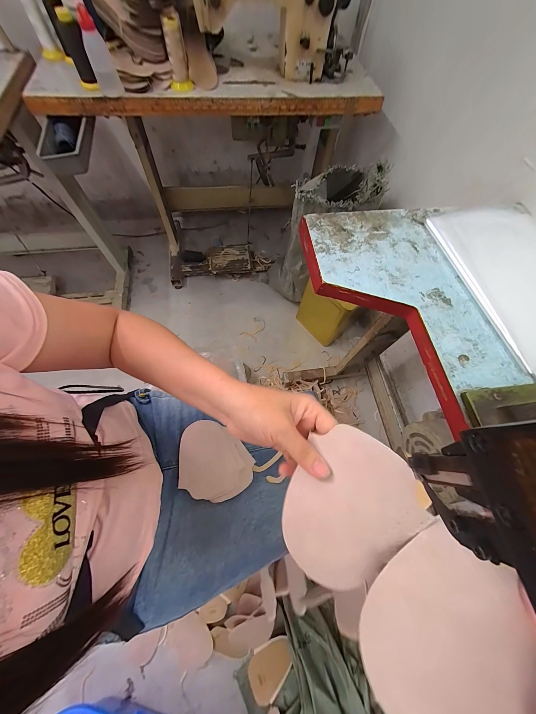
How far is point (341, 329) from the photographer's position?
1091 mm

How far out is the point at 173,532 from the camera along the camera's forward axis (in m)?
0.374

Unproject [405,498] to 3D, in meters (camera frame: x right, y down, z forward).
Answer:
(0.096, 0.099, 0.165)

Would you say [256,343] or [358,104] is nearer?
[358,104]

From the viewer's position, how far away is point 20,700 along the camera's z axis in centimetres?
15.1

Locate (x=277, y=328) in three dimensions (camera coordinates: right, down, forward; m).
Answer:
(0.046, -0.144, 1.196)

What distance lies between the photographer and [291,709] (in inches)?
23.51

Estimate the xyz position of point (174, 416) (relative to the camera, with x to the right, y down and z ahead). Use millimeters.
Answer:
(-176, 111, 444)

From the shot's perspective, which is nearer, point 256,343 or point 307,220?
point 307,220

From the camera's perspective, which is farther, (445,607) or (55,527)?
(55,527)

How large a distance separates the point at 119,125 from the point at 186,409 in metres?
1.024

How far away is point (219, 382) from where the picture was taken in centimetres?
23.3

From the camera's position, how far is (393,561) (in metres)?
0.161

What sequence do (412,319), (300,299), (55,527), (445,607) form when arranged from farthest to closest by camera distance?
1. (300,299)
2. (412,319)
3. (55,527)
4. (445,607)

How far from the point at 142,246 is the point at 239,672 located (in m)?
1.825

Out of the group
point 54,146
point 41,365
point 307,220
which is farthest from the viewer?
point 54,146

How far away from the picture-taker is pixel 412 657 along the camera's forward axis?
14.2cm

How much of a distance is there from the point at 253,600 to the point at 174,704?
34.1 centimetres

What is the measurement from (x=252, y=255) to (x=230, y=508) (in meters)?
1.296

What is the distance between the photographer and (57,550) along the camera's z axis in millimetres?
186

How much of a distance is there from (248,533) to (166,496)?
0.152 metres

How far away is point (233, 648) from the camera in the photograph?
724 mm

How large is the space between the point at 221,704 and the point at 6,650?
1005 mm
